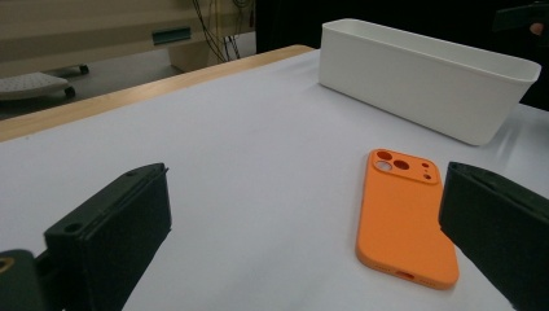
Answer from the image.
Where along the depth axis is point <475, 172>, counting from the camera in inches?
3.0 inches

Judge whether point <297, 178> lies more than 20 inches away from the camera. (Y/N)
N

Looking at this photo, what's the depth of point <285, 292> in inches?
7.7 inches

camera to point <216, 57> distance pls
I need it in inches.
66.0 inches

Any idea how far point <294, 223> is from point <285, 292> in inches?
2.4 inches

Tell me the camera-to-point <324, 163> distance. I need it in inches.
12.3 inches

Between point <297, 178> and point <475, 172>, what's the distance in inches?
8.7 inches

